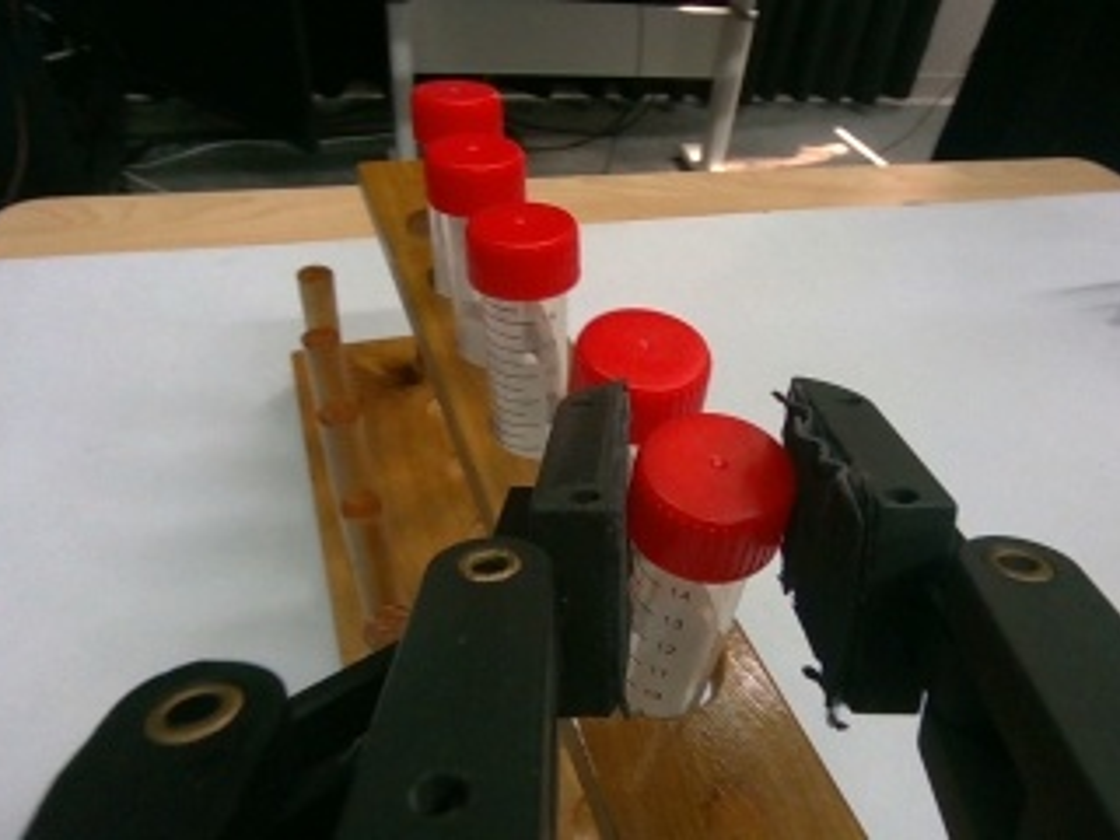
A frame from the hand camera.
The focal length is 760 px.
Q1. Test: the small red cap at 519,236 width greater than 3 cm?
Options: No | Yes
A1. No

Q2. Tell me the distance between the camera and the small red cap at 519,236.
Options: 25.1 cm | 13.4 cm
A2. 13.4 cm

